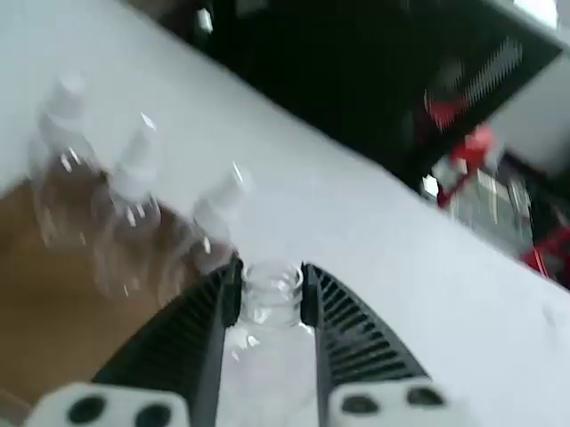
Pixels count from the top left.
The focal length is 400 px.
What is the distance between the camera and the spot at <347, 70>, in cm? Approx. 59.7 centimetres.
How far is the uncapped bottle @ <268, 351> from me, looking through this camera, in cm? Approx. 33.8 centimetres.
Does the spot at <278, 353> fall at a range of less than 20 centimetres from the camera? No.
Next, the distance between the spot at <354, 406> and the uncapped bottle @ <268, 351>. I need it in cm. Approx. 27.7 centimetres.
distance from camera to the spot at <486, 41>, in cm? Approx. 47.3 centimetres.
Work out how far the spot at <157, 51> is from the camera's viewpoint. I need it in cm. Approx. 46.6 centimetres.
